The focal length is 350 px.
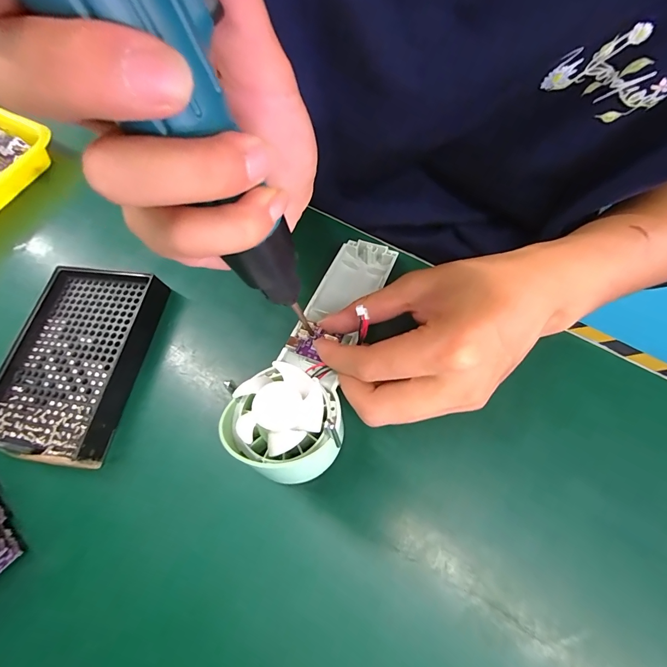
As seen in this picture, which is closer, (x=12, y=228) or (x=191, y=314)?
(x=191, y=314)

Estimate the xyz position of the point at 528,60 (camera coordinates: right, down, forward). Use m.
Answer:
(0.113, -0.157, 0.204)

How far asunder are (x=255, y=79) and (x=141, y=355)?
0.210 m

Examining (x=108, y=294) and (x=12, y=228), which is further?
(x=12, y=228)

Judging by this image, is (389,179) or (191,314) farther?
(389,179)

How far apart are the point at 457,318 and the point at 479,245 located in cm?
20.3

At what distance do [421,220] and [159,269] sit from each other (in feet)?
0.785

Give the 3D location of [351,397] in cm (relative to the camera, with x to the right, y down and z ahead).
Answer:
(1.0, 3.5, 19.2)

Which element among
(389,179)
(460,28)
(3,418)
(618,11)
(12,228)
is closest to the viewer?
(618,11)

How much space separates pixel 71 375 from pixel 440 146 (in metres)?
0.330

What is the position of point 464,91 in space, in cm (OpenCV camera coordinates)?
(8.8, -16.2, 23.6)

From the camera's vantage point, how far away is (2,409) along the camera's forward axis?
9.79 inches

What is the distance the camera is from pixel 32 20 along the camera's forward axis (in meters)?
0.077

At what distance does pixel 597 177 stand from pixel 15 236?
0.525m

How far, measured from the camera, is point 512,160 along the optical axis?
0.270 m

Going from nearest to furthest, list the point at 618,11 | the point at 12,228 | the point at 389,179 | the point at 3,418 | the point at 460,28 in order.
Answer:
the point at 618,11 < the point at 460,28 < the point at 3,418 < the point at 389,179 < the point at 12,228

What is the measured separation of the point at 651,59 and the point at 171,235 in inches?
9.88

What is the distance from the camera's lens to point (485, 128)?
0.256m

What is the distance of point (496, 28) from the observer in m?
0.192

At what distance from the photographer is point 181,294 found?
0.290m

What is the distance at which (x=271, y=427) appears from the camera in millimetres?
184

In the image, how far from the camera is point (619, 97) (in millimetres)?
197

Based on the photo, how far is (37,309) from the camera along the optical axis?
27.3 cm
